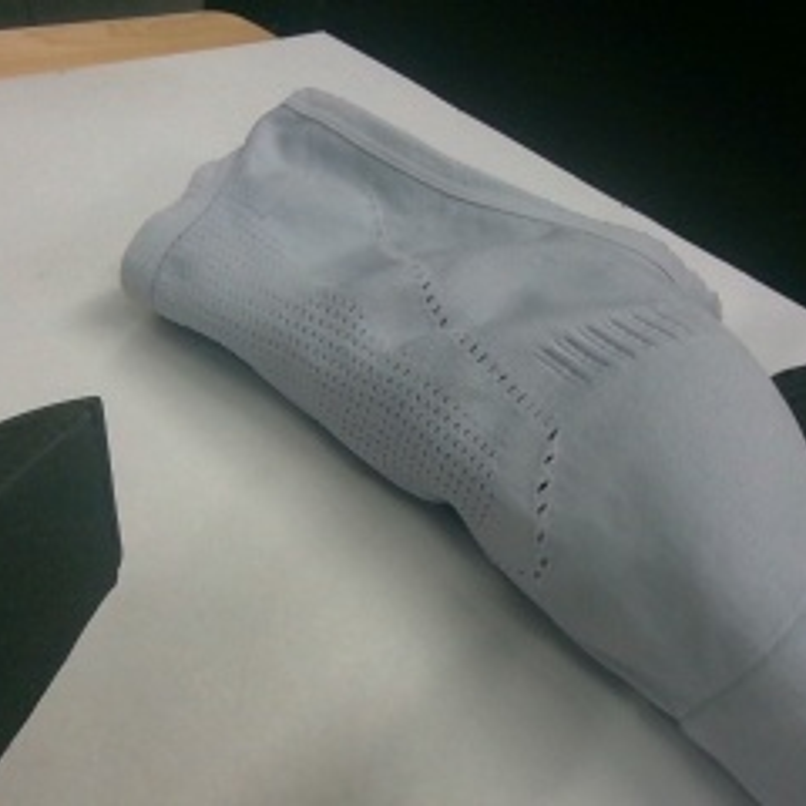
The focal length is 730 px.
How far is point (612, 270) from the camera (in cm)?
21.6
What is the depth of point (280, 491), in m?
0.227
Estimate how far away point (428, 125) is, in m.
0.443
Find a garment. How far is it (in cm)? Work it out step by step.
Pixel: (488, 330)
Endpoints: (523, 590), (729, 333)
Size in the image = √((729 − 523)² + (590 − 333)²) = 329 px
Physical size ≈ 8.9 cm
Depth = focal length × physical size / size in the image = 730 × 8.9 / 329 = 19.7 cm
